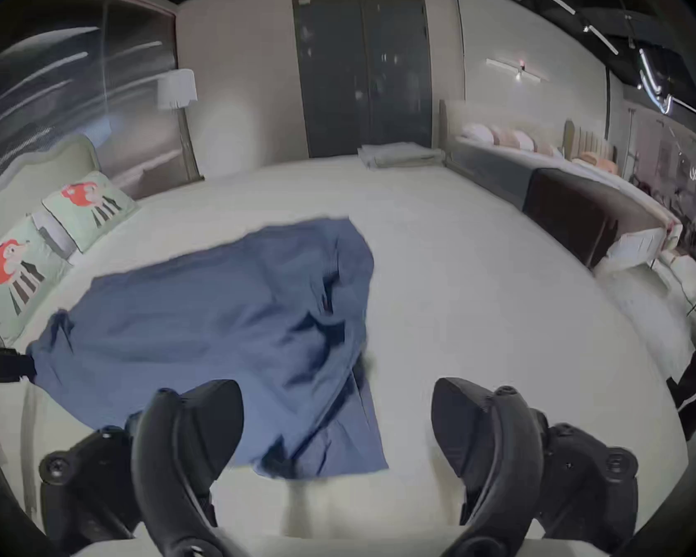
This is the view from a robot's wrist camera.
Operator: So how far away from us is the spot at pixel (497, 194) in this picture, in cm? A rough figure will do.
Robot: about 157 cm
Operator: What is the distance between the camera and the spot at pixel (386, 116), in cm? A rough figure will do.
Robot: about 218 cm
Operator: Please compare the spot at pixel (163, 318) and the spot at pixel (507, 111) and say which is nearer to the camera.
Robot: the spot at pixel (163, 318)
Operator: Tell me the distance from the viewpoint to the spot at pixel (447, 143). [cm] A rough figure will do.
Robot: about 221 cm
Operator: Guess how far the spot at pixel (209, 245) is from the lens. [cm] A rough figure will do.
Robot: about 41 cm
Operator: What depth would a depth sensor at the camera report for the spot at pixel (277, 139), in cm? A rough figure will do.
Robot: about 220 cm
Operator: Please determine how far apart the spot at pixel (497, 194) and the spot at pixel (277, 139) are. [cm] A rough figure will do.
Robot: about 224 cm
